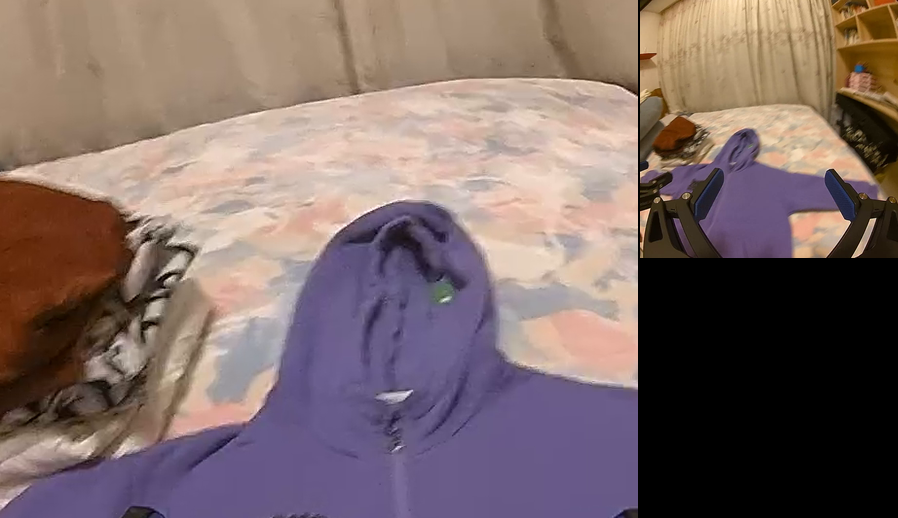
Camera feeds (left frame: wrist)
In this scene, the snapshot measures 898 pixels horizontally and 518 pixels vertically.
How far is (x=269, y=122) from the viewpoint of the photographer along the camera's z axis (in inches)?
55.97

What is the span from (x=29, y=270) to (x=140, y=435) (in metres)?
0.193

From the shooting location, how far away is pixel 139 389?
1.716 ft

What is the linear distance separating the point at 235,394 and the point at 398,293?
0.213 meters

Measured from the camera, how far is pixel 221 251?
35.24 inches

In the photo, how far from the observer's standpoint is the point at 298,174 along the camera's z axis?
3.629 feet

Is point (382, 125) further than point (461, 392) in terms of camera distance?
Yes

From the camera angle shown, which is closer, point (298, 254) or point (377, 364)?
point (377, 364)

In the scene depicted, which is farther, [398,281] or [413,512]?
[398,281]

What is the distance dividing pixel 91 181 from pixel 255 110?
499mm

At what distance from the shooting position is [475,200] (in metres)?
0.929

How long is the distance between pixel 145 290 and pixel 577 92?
1.181 meters

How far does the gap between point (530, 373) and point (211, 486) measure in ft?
1.051

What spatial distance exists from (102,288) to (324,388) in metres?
0.232

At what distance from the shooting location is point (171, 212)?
1.062 metres

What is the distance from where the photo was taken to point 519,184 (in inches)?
37.57

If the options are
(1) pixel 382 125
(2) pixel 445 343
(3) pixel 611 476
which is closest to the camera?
(3) pixel 611 476

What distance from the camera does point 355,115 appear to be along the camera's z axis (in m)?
1.354

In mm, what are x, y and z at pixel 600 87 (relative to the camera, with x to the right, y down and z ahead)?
(704, -466, 1385)

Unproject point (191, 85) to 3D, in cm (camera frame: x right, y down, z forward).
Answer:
(-35.1, -47.5, 156.9)

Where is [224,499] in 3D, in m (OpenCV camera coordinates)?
(-0.085, 0.204, 0.484)

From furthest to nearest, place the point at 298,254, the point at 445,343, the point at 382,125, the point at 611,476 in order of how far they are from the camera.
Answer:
the point at 382,125
the point at 298,254
the point at 445,343
the point at 611,476

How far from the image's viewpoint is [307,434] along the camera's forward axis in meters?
0.533
